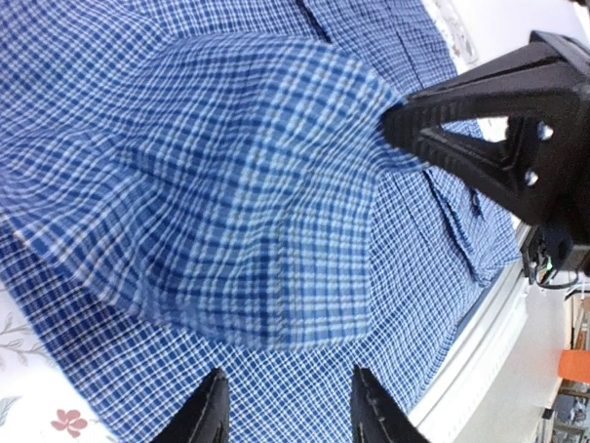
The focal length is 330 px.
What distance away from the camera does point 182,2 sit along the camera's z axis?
16.1cm

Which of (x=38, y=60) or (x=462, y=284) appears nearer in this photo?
(x=38, y=60)

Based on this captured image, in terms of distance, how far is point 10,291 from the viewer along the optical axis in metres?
0.11

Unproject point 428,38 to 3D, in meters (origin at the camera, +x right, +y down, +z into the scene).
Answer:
(0.140, -0.189, 0.291)

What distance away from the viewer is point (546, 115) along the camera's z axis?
86 millimetres

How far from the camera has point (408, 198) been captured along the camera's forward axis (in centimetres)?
25.7

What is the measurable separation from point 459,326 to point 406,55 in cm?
27.2

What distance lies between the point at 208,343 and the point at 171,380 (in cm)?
2.8

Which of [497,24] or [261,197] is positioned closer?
[261,197]

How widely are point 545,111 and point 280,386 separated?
196mm

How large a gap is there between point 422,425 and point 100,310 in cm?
29.8

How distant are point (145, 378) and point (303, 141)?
0.13 meters

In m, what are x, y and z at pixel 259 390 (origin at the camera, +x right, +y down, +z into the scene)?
(-0.020, 0.100, 0.179)

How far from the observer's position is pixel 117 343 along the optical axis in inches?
5.31

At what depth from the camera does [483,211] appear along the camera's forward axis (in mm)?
306

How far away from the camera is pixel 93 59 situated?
13.6cm

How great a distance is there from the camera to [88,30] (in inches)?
5.22

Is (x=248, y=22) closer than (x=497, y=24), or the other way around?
(x=248, y=22)

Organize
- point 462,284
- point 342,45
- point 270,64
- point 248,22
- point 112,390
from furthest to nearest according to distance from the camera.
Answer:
point 462,284, point 342,45, point 248,22, point 112,390, point 270,64

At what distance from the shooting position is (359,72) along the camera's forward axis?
0.11m

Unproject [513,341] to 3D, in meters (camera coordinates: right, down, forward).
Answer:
(0.314, 0.173, 0.387)

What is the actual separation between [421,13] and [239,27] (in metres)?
0.23

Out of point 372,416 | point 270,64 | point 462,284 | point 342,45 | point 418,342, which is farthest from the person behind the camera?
point 462,284
